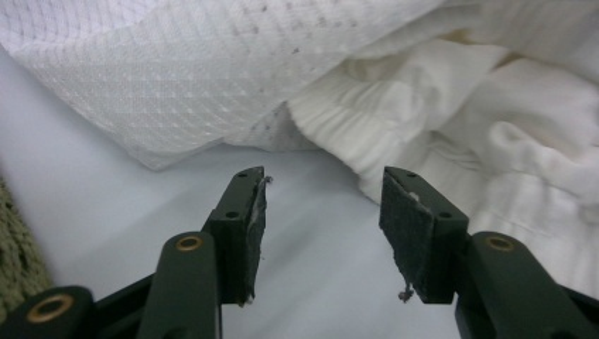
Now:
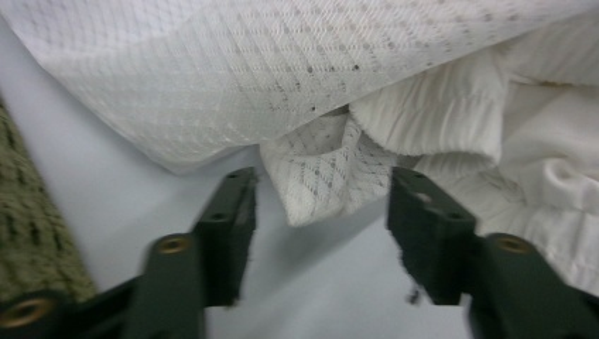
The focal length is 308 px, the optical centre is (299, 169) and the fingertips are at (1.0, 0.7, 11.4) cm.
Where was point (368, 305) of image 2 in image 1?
[360, 303]
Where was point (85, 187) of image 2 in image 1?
[57, 195]
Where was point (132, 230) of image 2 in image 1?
[107, 239]
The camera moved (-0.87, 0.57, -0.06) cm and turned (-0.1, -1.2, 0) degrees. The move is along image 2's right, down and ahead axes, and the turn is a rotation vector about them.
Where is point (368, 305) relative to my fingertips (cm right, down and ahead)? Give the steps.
Match in image 1: (360, 303)
Lens distortion: small
Without the rotation = (360, 303) rotated by (0.1, 1.2, 0) degrees = (367, 303)
Parallax in y = 303 - 305 = -2 px, too small to triangulate
Depth ~ 12.9 cm
Right of the camera = (x - centre x) * depth / focal length = (368 - 299) * 12.9 / 308 = 2.9 cm
Down from the camera = (y - centre y) * depth / focal length = (305 - 169) * 12.9 / 308 = 5.7 cm
Offset = (right, down, depth) - fingertips = (2.9, 5.7, 12.9) - (1.0, 0.7, 11.4) = (1.9, 5.0, 1.5) cm
Between the fingers? no
